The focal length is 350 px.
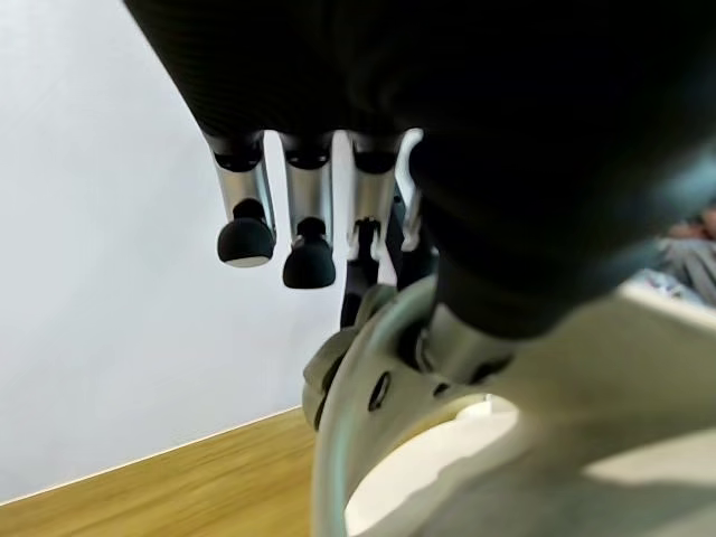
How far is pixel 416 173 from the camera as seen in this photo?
66 mm

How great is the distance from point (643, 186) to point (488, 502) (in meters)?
0.091

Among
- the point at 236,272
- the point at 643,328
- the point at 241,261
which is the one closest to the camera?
the point at 643,328

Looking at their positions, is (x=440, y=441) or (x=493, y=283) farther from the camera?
(x=440, y=441)

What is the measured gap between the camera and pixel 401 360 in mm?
100

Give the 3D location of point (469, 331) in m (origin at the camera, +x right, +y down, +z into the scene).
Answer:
(0.023, 0.009, 0.078)

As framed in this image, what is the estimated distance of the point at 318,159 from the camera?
12.6 cm

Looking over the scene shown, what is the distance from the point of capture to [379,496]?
15.5cm

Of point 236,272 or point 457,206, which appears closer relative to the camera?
point 457,206

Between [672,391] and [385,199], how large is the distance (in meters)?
0.103

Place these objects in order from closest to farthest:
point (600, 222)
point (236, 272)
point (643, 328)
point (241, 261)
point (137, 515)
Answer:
point (600, 222), point (643, 328), point (241, 261), point (137, 515), point (236, 272)

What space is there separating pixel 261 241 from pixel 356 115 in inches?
2.38

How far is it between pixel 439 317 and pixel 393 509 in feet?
0.362

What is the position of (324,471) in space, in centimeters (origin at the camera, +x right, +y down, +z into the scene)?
(-1.0, 4.5, 8.7)

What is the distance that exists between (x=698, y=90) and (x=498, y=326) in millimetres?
48

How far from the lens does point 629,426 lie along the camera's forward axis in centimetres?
9.8

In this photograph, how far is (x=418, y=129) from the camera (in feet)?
0.207

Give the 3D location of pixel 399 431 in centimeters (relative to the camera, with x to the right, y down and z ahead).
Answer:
(1.3, 5.3, 13.2)

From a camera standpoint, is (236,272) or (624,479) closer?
(624,479)

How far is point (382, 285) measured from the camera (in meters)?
0.124

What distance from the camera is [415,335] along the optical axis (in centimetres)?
9.7

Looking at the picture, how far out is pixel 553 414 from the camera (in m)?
0.108

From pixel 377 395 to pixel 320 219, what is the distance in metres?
0.076
